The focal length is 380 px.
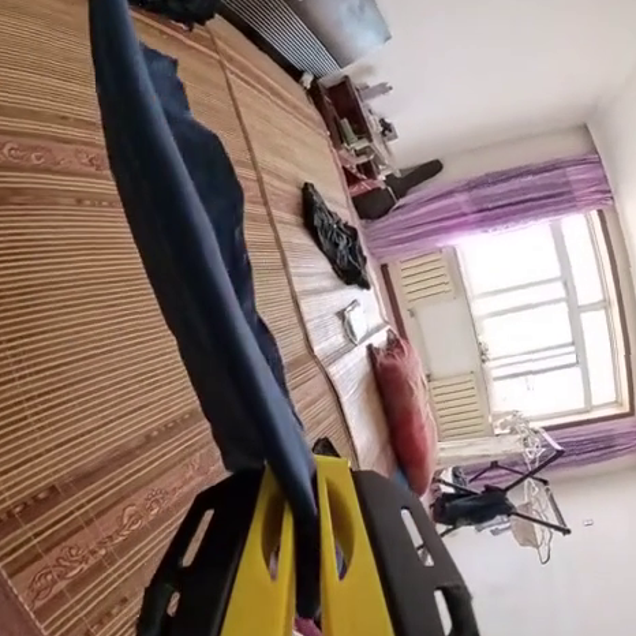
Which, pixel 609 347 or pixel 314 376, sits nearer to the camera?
pixel 314 376

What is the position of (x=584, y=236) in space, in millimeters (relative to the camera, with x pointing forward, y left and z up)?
(3781, -2959, 1068)

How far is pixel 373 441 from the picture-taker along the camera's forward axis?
1.272m

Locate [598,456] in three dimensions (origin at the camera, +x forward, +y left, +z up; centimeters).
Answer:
(352.1, -324.3, -138.9)

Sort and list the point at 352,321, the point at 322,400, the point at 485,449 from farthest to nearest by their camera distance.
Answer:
1. the point at 485,449
2. the point at 352,321
3. the point at 322,400

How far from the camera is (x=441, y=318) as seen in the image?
4288 millimetres

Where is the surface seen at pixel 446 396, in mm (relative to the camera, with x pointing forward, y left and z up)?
(4287, -1511, -868)

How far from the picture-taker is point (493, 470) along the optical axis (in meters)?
3.542

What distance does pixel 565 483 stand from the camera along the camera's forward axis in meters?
3.615

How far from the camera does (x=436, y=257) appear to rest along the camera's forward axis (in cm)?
426.2

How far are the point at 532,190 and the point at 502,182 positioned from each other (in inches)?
13.05

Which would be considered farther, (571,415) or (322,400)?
(571,415)

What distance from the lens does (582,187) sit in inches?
139.69

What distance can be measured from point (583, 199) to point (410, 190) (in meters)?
1.907

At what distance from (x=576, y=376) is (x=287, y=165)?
415.5 cm

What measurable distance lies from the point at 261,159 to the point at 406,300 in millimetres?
3392

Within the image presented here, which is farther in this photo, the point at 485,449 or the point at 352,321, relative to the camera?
the point at 485,449

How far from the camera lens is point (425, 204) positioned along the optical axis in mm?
4137

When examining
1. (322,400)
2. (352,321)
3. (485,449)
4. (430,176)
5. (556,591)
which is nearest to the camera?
(322,400)

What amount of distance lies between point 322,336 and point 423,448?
2.215 ft

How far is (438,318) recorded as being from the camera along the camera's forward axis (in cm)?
429.9

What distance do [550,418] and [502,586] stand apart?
213.2 cm

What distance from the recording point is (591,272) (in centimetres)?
379.2
